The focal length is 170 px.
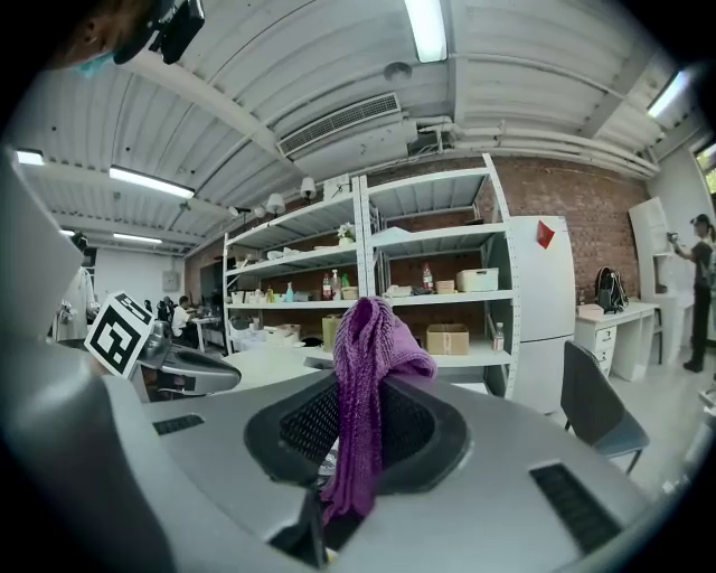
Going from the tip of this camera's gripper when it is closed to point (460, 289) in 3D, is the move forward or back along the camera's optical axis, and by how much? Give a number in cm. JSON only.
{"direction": "forward", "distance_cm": 97.6}

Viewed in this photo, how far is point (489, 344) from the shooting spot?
1100mm

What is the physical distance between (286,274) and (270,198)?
3.392ft

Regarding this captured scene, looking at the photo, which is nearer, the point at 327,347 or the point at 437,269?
the point at 327,347

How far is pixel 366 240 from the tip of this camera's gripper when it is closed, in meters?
1.162

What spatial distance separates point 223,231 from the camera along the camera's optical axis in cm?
295.0

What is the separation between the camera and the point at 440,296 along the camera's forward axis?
101.6 centimetres

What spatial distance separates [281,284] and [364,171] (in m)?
1.853

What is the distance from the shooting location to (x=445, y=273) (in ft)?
5.157

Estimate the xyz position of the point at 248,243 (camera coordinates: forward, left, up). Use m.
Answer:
(2.047, 1.500, 0.590)

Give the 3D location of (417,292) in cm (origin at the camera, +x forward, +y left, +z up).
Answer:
(115.9, -41.7, -4.3)

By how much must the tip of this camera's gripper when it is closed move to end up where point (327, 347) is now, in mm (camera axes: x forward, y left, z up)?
(1224, 251, -446)

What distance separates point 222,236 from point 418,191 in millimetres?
3948

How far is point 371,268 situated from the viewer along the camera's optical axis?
46.72 inches

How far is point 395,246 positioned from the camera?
1.308 m

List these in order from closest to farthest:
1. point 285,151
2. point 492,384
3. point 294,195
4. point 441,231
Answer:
point 441,231 → point 492,384 → point 285,151 → point 294,195

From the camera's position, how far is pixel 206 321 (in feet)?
8.032

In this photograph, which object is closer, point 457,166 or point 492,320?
point 492,320

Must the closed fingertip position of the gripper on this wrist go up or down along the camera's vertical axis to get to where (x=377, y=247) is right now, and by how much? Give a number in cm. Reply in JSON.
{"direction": "up", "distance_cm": 36.3}

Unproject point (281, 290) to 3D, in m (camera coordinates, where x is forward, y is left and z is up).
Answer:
(2.333, 1.121, -0.056)

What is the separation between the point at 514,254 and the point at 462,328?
2.187ft

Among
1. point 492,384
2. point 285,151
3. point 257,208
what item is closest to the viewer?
point 492,384

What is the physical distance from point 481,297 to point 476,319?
0.685 m

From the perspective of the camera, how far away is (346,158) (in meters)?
1.617

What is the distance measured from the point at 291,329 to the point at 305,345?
34.4 centimetres

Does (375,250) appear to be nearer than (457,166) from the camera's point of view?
Yes

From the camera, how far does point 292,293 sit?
5.170 ft
